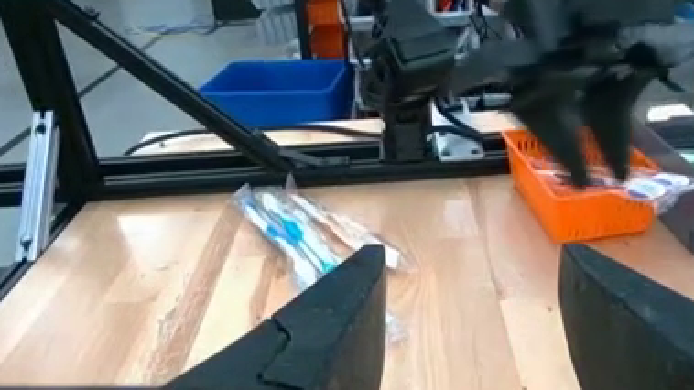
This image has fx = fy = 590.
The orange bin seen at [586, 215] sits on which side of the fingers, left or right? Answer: That's right.
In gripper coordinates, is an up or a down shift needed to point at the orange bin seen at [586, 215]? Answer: Move down.
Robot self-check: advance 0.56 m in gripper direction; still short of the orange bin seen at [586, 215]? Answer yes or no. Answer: no
